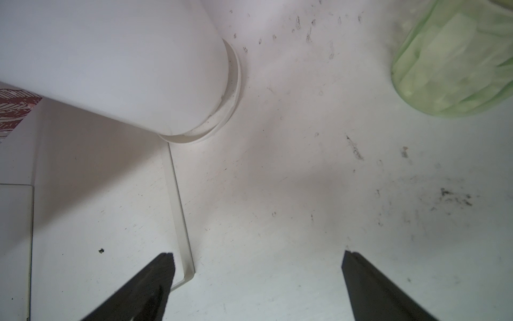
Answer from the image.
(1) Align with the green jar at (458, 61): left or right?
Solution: Right
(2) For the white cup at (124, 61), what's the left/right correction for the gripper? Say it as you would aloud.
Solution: Left: sixty-eight millimetres
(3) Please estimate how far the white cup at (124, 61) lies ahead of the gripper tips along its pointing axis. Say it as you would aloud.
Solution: Thirty-nine millimetres
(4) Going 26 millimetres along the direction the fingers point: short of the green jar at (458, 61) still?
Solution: Yes
